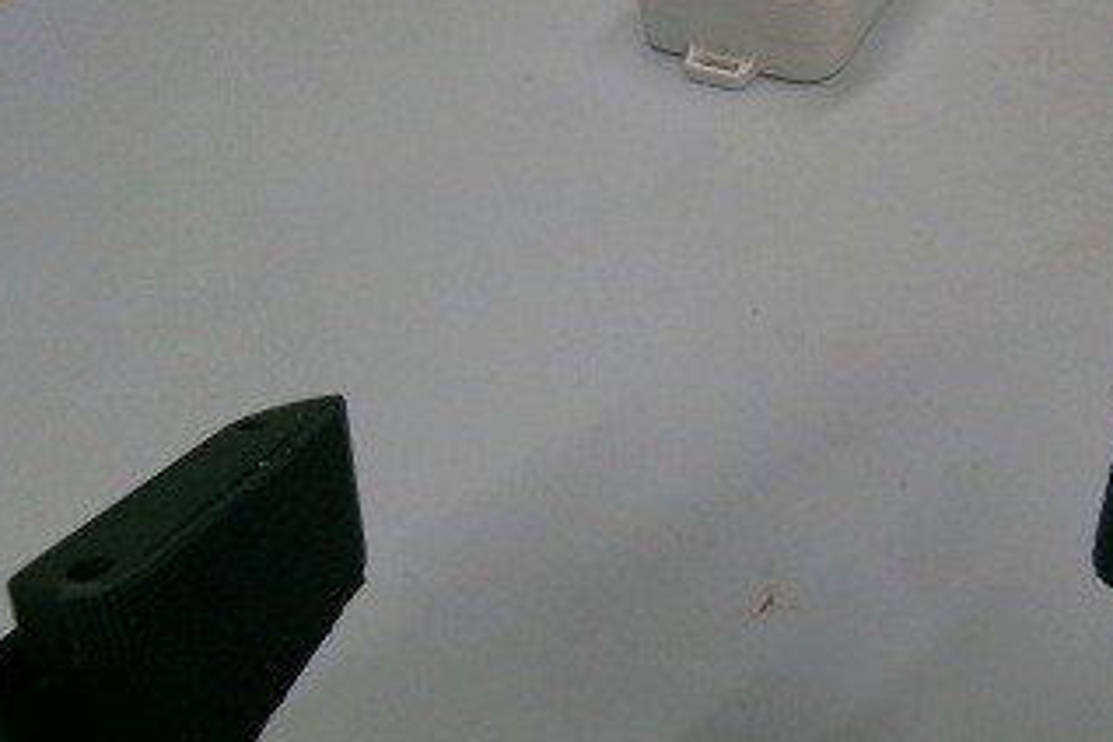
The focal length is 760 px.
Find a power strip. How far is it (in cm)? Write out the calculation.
Position in the image: (764, 29)
Opposite edges: (649, 40), (862, 40)
Apparent size = 862 - 649 = 213 px
Actual size ≈ 6.7 cm
Distance from the camera = focal length * actual size / apparent size = 760 * 6.7 / 213 = 23.9 cm
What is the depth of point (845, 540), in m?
0.157
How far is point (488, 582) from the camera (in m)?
0.162
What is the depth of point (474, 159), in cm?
23.5
